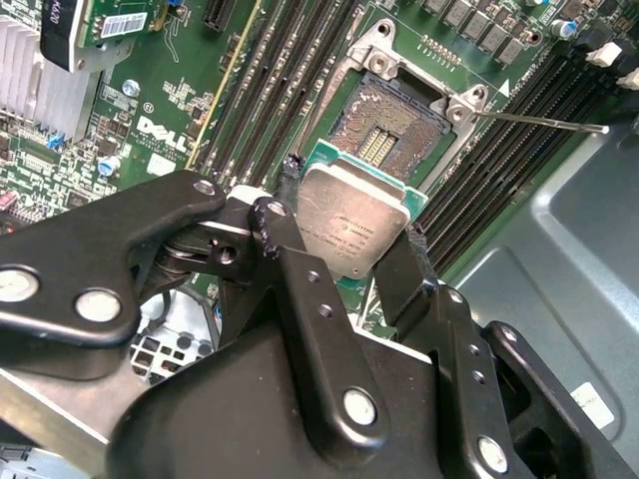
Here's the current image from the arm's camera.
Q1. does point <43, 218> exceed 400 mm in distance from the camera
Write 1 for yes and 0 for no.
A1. 0

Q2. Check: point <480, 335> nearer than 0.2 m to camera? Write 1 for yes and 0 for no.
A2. 1

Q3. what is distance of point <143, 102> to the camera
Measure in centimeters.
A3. 19.6

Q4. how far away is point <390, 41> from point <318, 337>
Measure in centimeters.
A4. 15.5

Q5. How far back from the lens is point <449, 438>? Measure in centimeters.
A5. 7.3

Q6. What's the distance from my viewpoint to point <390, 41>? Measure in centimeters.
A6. 17.9

